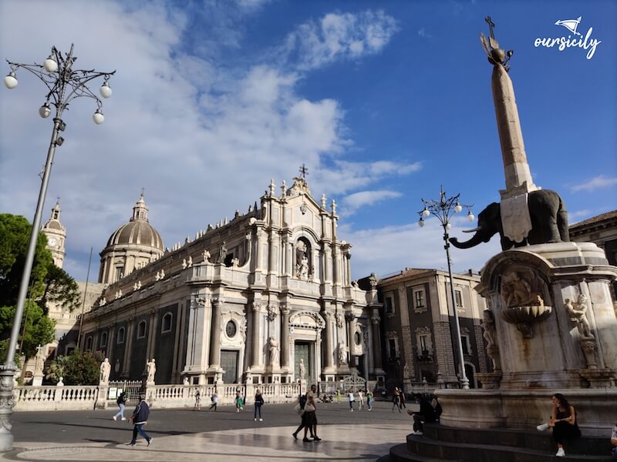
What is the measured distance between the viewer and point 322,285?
3956 centimetres

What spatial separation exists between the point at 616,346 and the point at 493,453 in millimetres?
3172

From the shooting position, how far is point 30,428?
14516 mm

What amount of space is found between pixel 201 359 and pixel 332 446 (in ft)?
73.0

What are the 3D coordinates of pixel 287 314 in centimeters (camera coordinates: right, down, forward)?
(-164, 647, 3584)

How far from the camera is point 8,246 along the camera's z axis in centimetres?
2809

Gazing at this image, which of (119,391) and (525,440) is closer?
(525,440)

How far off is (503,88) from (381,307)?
32.5m

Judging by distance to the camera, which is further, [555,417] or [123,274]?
[123,274]

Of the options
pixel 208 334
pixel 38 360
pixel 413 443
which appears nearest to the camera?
pixel 413 443

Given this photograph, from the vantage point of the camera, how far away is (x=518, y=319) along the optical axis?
8508 millimetres

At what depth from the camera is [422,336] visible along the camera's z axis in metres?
38.1

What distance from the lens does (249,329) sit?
3441 cm

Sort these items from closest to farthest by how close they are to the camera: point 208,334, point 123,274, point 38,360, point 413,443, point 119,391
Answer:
point 413,443 < point 119,391 < point 208,334 < point 38,360 < point 123,274

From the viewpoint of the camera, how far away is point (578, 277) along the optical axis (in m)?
8.42

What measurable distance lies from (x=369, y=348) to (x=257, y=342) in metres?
11.4

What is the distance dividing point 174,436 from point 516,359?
30.8 feet

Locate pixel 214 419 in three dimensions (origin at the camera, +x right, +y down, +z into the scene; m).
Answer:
(-3.84, 7.66, 18.83)

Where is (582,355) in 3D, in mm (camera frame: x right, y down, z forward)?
(4693, 2132, 7934)

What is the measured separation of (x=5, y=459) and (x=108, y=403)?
18.3 m

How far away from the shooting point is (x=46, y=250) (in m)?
31.1

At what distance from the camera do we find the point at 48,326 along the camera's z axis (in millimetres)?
29953

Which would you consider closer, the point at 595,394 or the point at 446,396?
the point at 595,394
